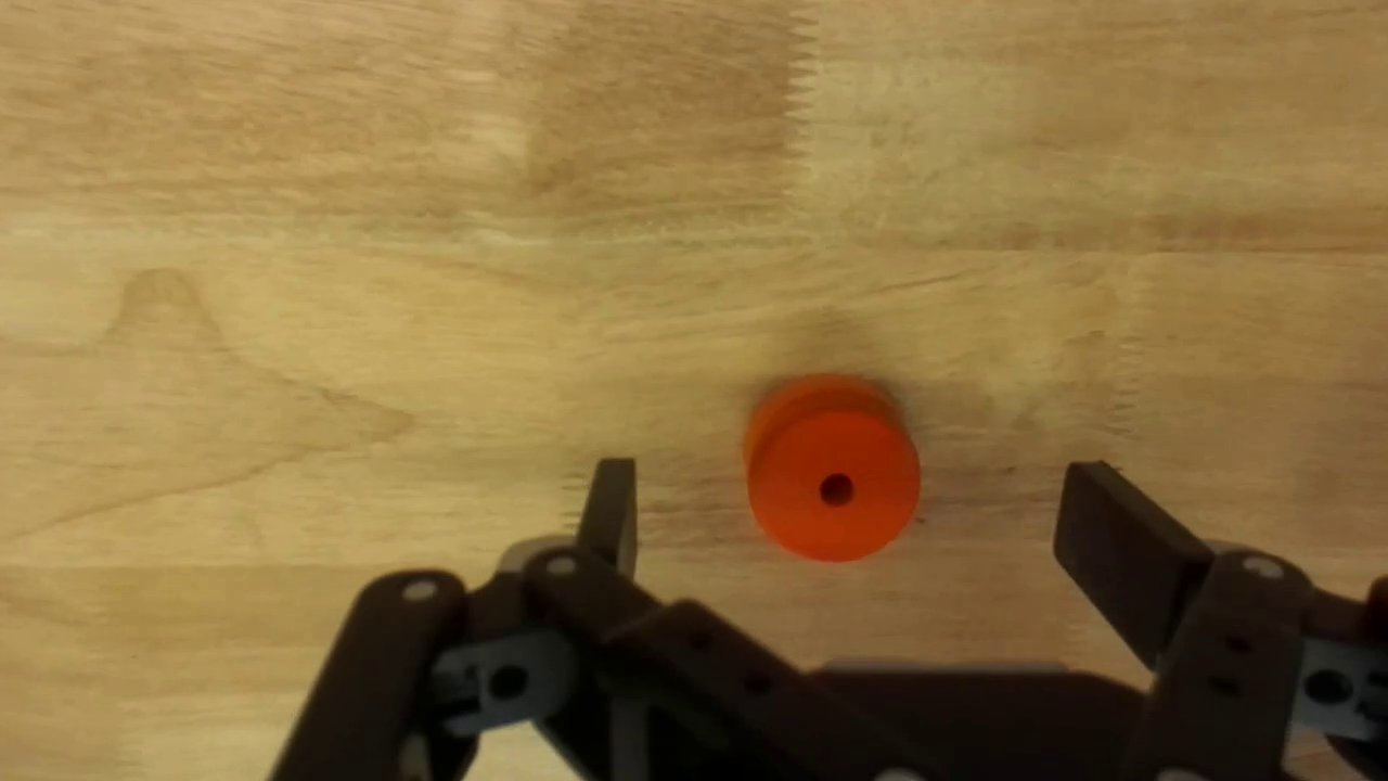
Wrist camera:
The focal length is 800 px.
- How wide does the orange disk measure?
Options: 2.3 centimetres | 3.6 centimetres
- 3.6 centimetres
